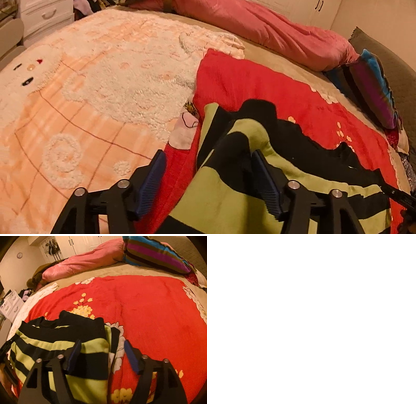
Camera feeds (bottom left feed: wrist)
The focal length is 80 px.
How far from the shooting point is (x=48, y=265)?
2.007 feet

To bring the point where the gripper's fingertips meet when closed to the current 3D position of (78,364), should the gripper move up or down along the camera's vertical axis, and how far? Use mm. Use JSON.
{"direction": "down", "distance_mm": 26}

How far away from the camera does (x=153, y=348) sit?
0.120 metres

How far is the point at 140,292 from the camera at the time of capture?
216 mm

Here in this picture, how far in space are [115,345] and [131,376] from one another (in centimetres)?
6.4

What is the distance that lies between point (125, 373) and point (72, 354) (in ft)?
0.306

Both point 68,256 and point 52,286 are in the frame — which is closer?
point 52,286

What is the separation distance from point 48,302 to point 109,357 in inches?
14.14

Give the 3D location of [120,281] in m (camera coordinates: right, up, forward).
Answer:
(0.065, 0.151, 0.271)

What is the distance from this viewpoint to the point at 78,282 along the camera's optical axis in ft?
1.341

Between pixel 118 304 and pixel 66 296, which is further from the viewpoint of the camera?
pixel 66 296

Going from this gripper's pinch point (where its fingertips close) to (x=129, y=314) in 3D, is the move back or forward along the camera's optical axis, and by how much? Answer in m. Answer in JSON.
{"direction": "forward", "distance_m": 0.046}

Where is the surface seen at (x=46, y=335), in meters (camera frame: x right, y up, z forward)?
(-0.142, -0.036, 0.162)

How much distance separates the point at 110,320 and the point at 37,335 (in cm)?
21.7

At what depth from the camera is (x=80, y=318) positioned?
19.0 centimetres

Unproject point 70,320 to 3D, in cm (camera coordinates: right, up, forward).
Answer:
(-8.4, 0.2, 19.4)

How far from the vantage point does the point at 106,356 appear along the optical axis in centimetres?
10.3

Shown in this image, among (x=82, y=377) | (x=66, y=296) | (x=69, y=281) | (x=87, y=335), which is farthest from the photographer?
(x=69, y=281)

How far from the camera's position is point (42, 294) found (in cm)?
47.9

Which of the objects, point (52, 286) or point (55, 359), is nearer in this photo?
point (55, 359)

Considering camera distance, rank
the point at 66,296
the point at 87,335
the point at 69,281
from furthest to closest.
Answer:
the point at 69,281
the point at 66,296
the point at 87,335

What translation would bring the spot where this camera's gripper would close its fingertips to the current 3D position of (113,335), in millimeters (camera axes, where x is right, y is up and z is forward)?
(19, 11, 12)

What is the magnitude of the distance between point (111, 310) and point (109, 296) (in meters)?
0.056

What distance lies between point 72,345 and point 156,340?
154 millimetres

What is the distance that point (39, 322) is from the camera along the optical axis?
9.12 inches

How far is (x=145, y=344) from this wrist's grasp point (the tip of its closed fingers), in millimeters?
79

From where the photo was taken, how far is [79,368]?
94mm
